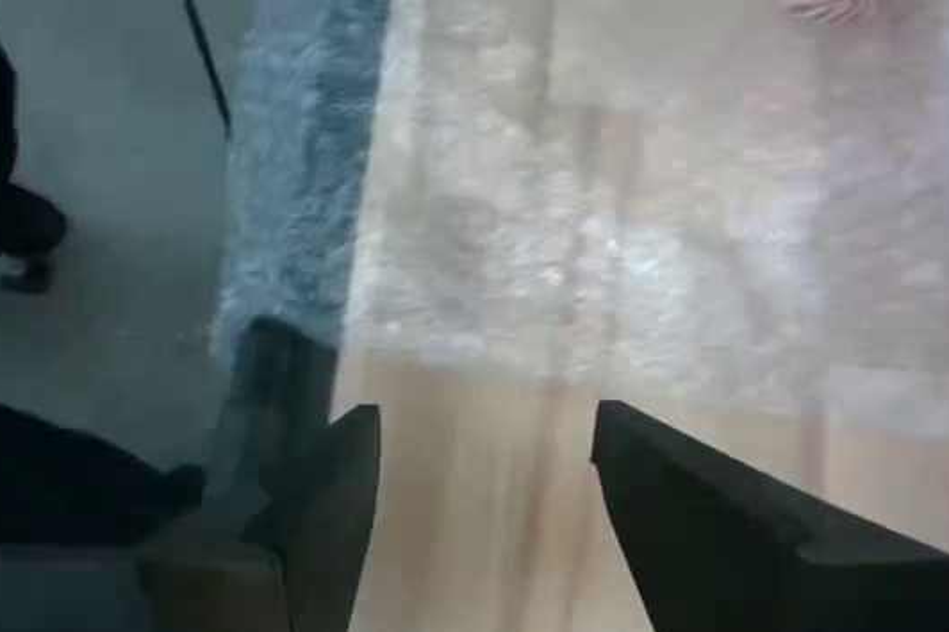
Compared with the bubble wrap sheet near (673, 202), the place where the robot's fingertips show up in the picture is lower.
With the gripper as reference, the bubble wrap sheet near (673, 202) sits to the right.
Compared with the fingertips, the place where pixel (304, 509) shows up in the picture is lower.
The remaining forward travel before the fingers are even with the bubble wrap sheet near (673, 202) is 0.083 m.
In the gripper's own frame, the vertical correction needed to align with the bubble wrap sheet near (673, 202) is 0.028 m up.
